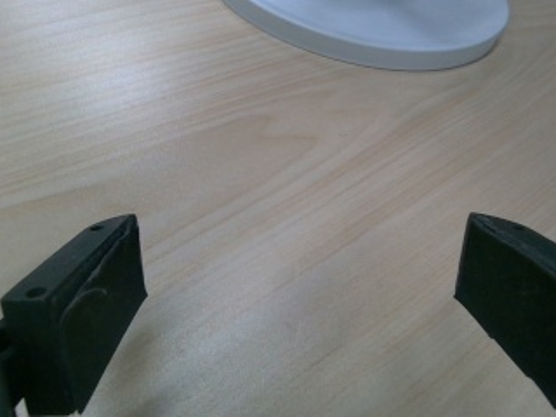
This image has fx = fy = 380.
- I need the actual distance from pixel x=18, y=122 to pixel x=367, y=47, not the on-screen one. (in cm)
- 16.9 centimetres
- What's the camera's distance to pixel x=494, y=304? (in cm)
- 8.2 centimetres
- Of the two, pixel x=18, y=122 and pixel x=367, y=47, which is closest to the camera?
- pixel x=18, y=122
